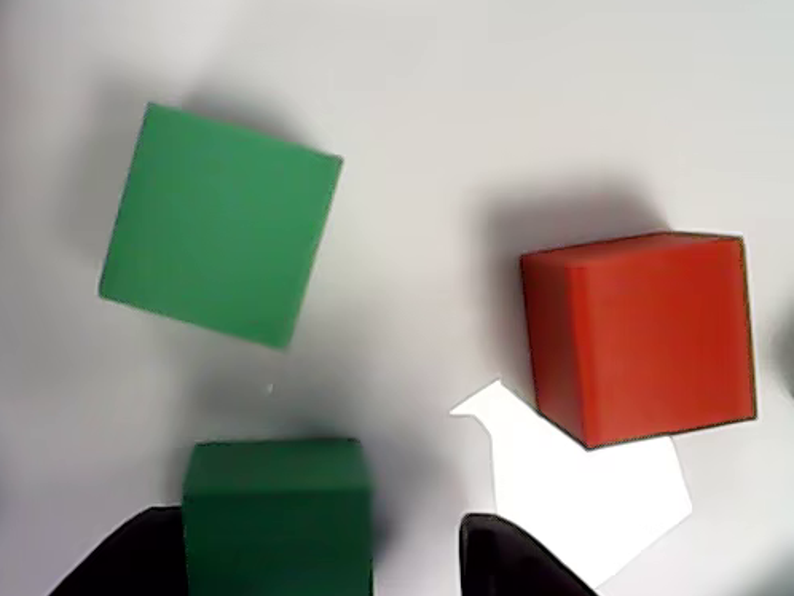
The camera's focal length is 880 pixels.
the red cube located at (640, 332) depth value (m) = 0.094
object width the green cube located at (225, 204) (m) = 0.021
